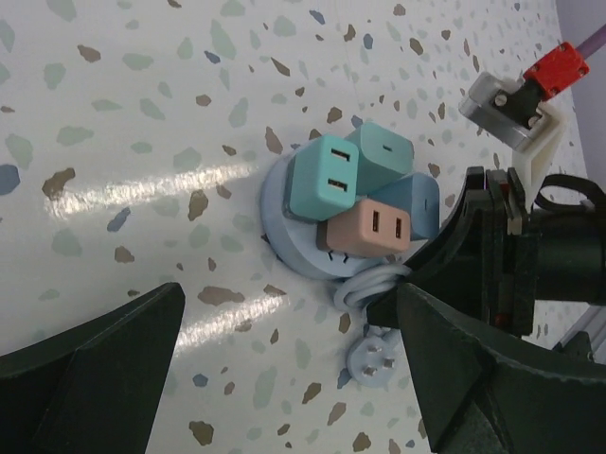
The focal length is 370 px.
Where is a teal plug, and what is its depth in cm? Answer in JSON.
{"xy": [385, 153], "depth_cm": 22.7}
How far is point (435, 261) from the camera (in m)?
0.23
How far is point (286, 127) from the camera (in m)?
0.28
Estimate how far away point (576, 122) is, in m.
0.61
